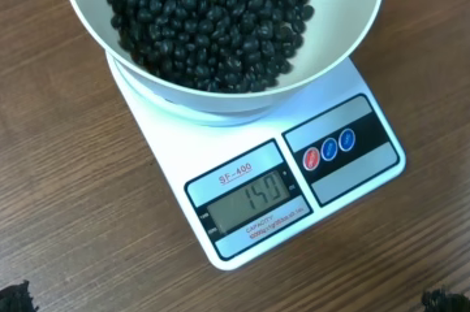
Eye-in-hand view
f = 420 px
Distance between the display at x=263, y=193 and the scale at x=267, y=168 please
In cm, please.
1.6 centimetres
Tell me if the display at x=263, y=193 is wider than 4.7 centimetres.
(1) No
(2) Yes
1
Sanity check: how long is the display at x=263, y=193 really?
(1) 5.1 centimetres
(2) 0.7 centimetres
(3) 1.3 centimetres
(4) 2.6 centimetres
1
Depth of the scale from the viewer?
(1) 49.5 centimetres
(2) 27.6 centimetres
2
